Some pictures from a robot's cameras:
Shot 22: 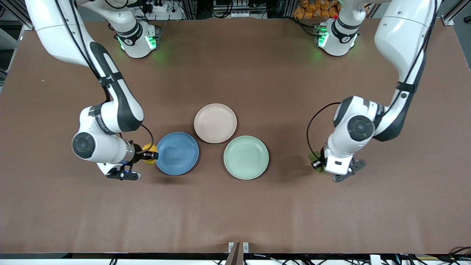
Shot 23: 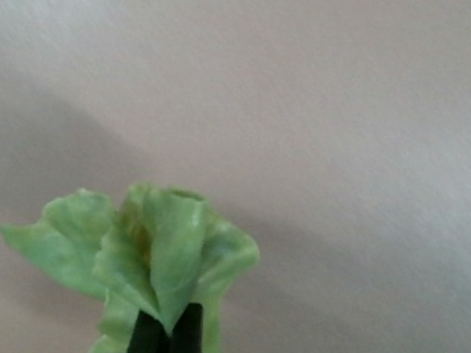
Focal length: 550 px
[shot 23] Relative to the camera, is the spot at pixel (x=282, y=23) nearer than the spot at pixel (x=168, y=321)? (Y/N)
N
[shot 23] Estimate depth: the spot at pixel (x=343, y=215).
25.8 centimeters
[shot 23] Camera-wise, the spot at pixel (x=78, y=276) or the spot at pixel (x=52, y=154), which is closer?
The spot at pixel (x=78, y=276)
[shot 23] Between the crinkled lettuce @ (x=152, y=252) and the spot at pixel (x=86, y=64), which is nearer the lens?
The crinkled lettuce @ (x=152, y=252)
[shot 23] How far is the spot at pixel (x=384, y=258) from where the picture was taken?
26.3 centimeters
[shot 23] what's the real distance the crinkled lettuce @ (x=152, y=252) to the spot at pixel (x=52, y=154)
11.0 centimeters
